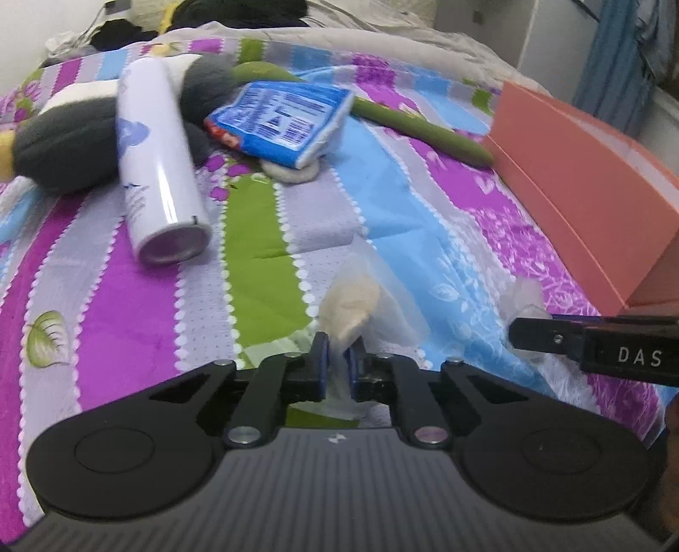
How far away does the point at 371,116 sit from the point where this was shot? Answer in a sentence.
Its depth is about 40.0 cm.
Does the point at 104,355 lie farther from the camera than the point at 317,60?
Nope
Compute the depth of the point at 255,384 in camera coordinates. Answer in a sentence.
The depth is 8.0 cm.
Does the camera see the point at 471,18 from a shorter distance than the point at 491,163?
Nope
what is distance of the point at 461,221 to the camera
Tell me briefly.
26.6 cm, roughly.
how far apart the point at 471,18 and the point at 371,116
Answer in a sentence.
I'd say 208.3 cm.
